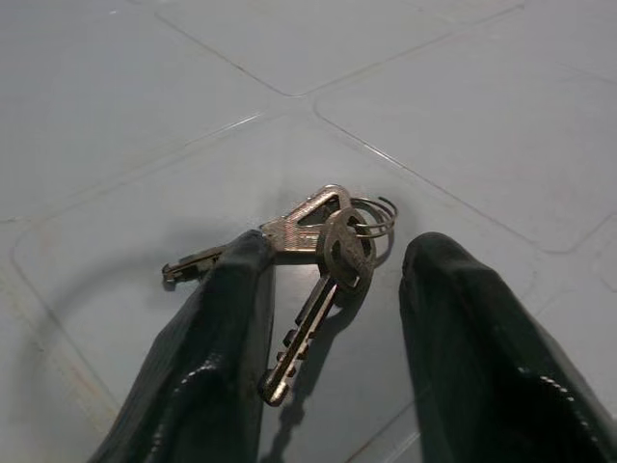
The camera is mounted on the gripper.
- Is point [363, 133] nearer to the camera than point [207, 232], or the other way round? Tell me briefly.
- Should be point [207, 232].
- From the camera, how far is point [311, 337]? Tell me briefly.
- Its depth is about 3.7 inches.
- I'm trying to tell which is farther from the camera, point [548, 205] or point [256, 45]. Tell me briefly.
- Point [256, 45] is the more distant one.
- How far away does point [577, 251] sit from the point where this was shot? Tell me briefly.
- About 4.5 inches from the camera.
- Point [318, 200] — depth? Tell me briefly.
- The camera is 4.8 inches from point [318, 200].
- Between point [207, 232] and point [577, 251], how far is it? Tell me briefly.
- I get 4.2 inches.
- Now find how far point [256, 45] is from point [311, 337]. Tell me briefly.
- Estimated: 5.4 inches.
